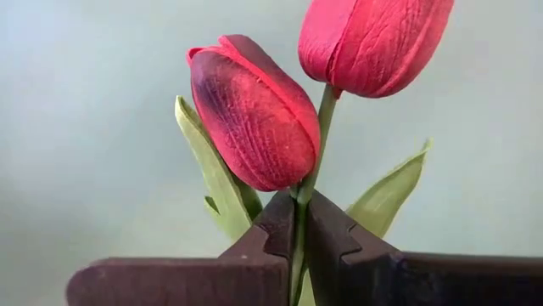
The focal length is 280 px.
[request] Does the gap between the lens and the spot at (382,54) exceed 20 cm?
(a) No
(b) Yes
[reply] a
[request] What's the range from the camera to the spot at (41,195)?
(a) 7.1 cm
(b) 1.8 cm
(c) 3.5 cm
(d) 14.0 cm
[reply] d
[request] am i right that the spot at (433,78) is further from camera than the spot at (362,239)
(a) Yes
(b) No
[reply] a
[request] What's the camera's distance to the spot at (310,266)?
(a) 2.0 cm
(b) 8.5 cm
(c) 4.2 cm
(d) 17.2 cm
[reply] b
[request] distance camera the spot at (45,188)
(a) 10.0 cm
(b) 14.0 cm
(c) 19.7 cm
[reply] b
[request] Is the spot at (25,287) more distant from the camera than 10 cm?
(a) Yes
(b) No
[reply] a
